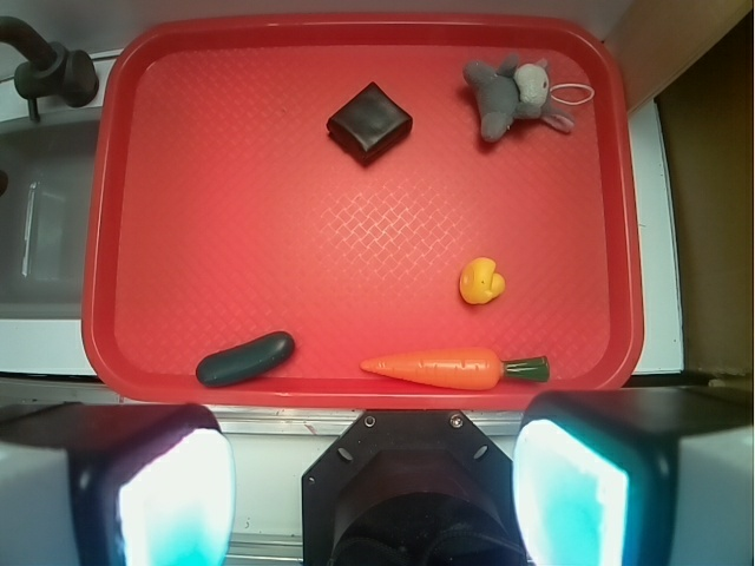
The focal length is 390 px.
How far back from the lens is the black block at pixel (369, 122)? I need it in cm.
28.3cm
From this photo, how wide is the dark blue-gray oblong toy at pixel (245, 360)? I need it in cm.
2.4cm
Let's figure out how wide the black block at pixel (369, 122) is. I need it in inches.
2.0in
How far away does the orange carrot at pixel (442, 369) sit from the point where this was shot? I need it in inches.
10.2in
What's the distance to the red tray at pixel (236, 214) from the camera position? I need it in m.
0.297m
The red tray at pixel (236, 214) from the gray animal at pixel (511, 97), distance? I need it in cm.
22.5cm
